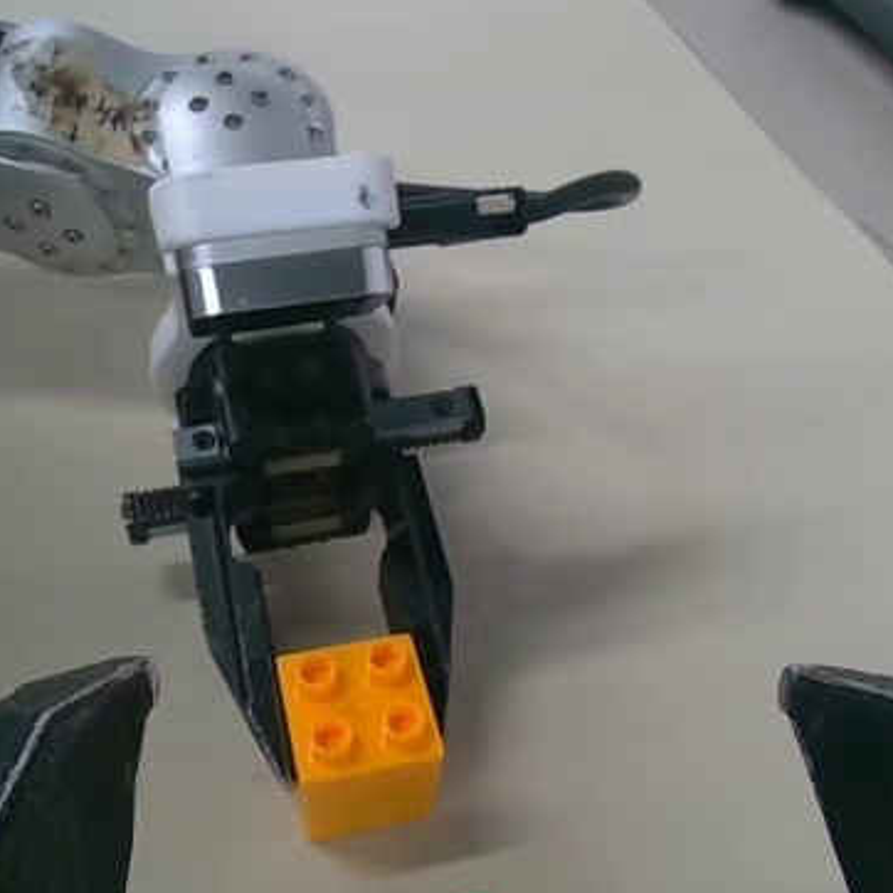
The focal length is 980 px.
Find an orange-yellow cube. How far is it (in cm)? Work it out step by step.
Location: (356, 701)
Endpoints: (349, 645), (380, 828)
Span in the image = sqrt((380 - 349)**2 + (828 - 645)**2) = 186 px
True span ~ 4.2 cm
Distance = focal length * true span / span in the image = 980 * 4.2 / 186 = 22.1 cm
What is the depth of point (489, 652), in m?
0.252
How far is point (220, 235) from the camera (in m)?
0.207
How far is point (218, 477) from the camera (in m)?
0.224
